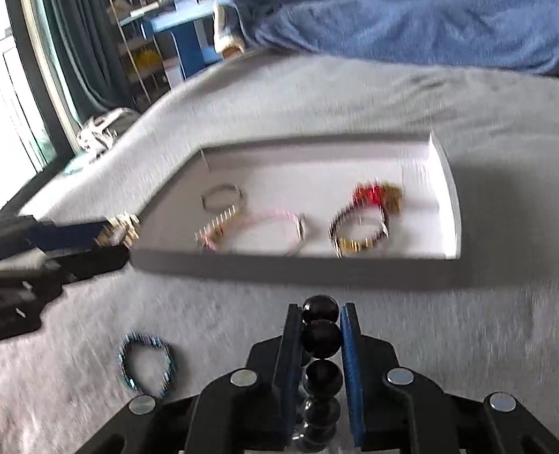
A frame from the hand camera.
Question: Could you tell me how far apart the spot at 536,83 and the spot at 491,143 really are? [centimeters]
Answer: About 41.8 cm

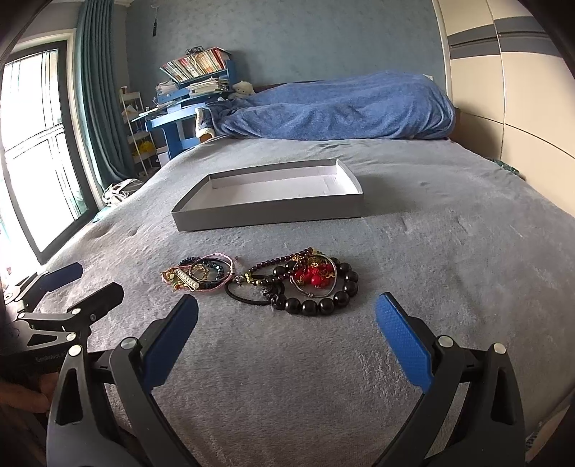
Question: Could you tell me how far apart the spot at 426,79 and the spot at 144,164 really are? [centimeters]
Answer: About 247.2 cm

